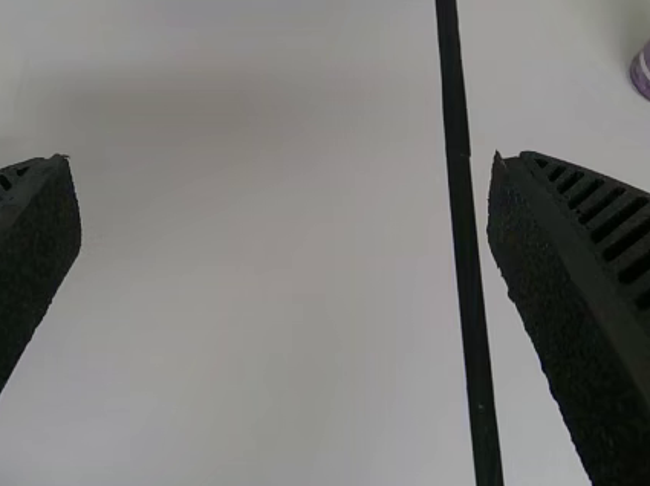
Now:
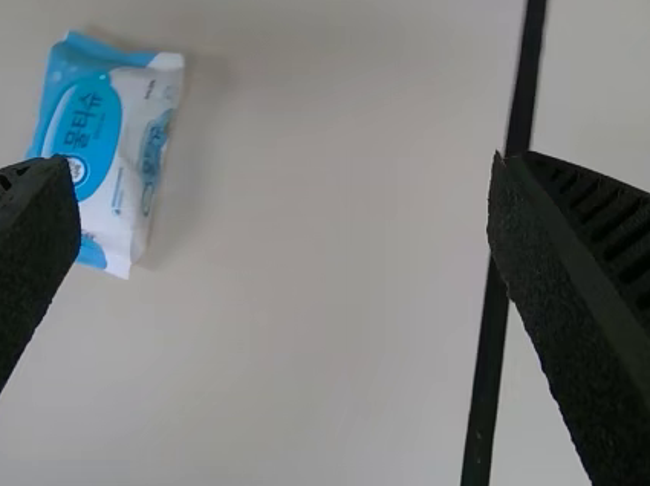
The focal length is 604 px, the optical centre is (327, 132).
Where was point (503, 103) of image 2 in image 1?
[435, 100]
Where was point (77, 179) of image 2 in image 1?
hidden
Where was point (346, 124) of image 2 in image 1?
[296, 152]
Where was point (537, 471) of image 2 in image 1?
[542, 426]
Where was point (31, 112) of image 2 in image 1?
hidden
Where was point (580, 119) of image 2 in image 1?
[507, 99]
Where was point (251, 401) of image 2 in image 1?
[261, 424]
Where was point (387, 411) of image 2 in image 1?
[390, 404]
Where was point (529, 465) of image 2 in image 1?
[533, 422]
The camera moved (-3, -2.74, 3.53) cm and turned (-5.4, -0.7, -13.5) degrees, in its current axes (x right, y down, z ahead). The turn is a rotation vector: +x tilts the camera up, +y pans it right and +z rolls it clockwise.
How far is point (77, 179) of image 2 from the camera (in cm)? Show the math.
In image 1: hidden, so can't triangulate
Estimated depth ≈ 35.0 cm
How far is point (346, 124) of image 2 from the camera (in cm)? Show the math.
In image 1: (296, 152)
Lens distortion: small
With the camera's turn undone = (296, 152) rotated by (5.4, 0.7, 13.5) degrees = (306, 89)
Shift in x = 306 - 346 = -40 px
Pixels from centre = 306 - 327 = -21 px
Depth = (focal length × move right - pixels from centre × move ahead) / shift = (604 × (-3) - (-21) × 3.53) / (-40) = (-1812 - (-74.13)) / (-40) = -1737.87 / (-40) = 43.4 cm
